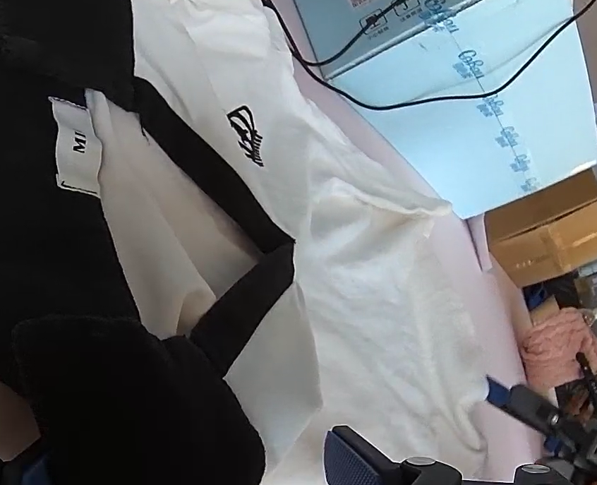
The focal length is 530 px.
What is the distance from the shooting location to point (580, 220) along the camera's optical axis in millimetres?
997

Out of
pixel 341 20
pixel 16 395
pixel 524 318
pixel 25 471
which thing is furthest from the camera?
pixel 524 318

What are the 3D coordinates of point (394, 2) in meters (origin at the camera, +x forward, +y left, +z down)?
(0.497, -0.106, -0.247)

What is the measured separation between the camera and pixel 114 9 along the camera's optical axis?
0.722 feet

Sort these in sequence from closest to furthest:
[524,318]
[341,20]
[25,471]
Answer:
[25,471] → [341,20] → [524,318]

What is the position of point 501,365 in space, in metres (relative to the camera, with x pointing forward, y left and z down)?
(0.782, -0.330, 0.184)

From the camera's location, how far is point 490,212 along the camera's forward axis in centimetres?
105.9

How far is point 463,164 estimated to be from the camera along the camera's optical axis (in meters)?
0.71

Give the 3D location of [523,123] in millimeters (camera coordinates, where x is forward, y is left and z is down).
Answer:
(635, -298, -160)

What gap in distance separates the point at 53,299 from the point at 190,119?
13.9cm

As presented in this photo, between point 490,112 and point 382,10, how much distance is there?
7.71 inches

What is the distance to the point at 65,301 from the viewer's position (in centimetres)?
15.0

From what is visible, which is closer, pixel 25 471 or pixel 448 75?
pixel 25 471

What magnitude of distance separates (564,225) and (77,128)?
1046 millimetres

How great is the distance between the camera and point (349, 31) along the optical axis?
524 millimetres

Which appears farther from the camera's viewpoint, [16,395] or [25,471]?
[16,395]

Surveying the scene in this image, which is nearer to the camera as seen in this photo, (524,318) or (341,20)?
(341,20)

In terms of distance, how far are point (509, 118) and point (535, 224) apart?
17.77 inches

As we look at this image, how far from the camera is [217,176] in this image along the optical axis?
0.26 meters

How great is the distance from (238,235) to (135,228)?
71 millimetres

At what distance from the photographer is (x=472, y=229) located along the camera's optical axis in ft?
3.05

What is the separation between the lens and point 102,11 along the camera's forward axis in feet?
0.71

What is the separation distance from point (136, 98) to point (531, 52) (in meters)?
0.47
